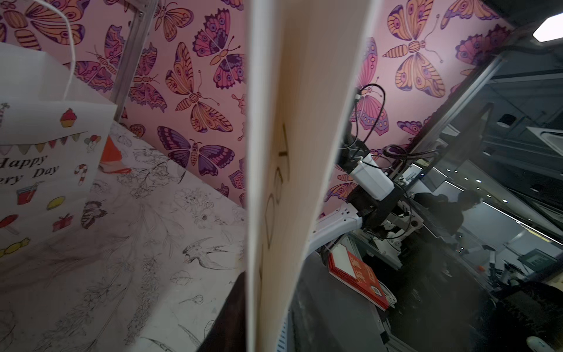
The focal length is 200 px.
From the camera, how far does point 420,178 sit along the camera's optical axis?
540 mm

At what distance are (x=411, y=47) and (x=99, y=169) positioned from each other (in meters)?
0.96

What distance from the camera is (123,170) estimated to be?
1.940ft

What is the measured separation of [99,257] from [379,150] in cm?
81.4

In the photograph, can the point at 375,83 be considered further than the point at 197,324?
Yes

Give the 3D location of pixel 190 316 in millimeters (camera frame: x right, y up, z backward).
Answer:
(-165, -272, -398)

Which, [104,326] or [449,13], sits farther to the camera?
[449,13]

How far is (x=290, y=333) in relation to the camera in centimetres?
47.6

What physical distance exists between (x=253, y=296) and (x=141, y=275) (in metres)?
0.46

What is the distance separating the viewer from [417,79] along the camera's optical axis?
0.62 meters

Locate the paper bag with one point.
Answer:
(274, 182)

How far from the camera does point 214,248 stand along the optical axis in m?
0.56

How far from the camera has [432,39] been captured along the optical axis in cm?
58.2

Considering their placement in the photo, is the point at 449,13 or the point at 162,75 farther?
the point at 162,75

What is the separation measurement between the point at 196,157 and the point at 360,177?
24.38 inches

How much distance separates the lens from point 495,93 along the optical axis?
58.4 centimetres

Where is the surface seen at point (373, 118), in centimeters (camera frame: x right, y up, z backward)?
(34.3, 17.2, -66.7)

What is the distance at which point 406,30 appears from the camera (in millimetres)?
585
